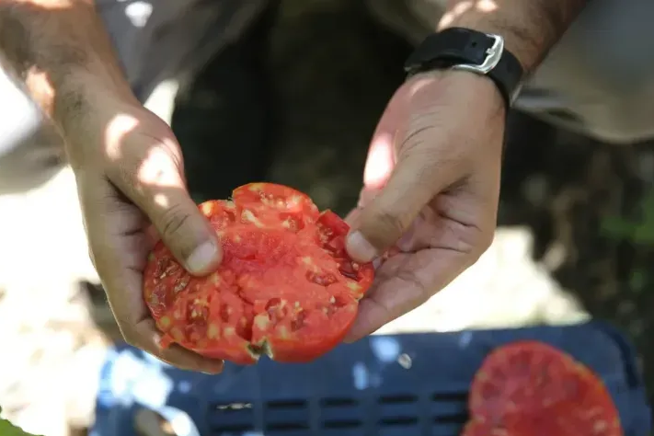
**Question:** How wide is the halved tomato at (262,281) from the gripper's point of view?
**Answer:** About 10.6 cm, judging by the image.

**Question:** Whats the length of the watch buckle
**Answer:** Looks like 2.5 cm.

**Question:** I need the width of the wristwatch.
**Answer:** Probably around 2.2 cm.

